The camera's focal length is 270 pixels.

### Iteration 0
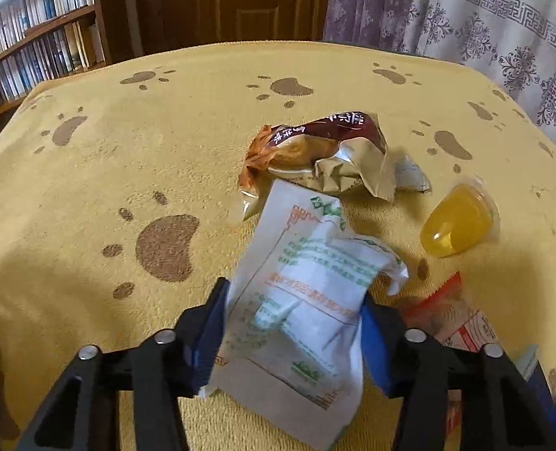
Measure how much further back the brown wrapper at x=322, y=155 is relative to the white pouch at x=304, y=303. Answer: ~0.025m
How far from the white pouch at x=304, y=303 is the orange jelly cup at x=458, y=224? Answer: ~0.102m
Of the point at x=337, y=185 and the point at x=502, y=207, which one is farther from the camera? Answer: The point at x=502, y=207

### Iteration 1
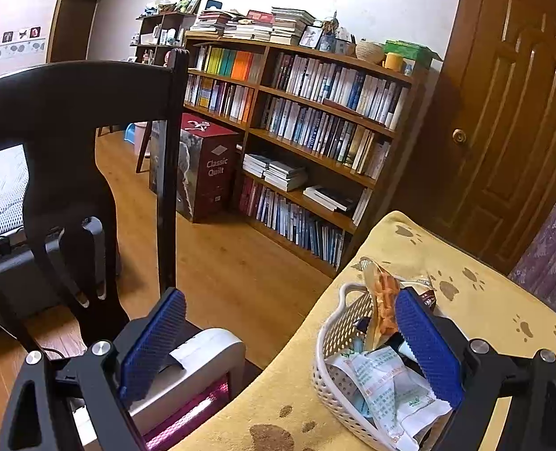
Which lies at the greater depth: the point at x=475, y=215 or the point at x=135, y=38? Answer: The point at x=135, y=38
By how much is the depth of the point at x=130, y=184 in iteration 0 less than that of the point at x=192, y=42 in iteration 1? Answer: 1.470m
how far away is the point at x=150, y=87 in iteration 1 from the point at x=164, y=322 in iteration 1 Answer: ~0.369m
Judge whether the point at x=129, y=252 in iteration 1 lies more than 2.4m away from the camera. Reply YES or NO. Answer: NO
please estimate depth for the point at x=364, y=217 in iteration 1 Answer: ~1.314m
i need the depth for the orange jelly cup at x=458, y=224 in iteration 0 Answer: ~0.132m
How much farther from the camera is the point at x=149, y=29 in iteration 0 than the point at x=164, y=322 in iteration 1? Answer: 0.769m
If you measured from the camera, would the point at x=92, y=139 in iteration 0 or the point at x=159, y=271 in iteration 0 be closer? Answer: The point at x=159, y=271 in iteration 0
